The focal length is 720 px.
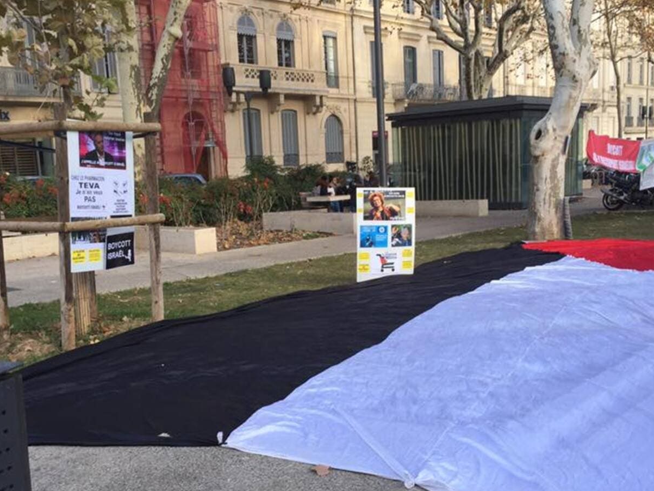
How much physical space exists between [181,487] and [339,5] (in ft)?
131

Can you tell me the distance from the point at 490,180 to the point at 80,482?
19.2 meters

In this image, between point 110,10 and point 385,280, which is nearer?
point 110,10

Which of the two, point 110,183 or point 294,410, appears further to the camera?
point 110,183

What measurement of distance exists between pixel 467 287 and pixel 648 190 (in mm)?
13380

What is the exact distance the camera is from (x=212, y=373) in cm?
545

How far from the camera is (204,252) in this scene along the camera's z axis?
14319 mm

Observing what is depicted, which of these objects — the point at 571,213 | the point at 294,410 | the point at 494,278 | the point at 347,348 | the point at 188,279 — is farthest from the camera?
the point at 571,213

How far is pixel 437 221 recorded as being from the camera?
19170 millimetres

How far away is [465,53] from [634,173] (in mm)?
8666

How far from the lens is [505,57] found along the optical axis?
987 inches

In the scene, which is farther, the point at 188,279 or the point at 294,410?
the point at 188,279

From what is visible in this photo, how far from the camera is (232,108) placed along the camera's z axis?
36444 mm

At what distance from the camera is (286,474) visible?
4004 millimetres

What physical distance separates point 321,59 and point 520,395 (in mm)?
37572

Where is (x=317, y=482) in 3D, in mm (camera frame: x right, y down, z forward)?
(-53, 1286, 3877)

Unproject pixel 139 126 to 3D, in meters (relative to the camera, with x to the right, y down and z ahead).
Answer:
(-1.76, -1.12, 6.90)

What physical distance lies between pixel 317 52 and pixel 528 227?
29.5 meters

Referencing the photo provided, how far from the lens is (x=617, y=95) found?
45.5 metres

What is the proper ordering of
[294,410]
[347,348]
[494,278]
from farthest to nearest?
[494,278] → [347,348] → [294,410]

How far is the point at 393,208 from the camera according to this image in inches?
351

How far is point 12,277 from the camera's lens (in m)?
12.0

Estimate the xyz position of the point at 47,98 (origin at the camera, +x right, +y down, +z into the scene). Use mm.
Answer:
(-2742, -1434, 7218)
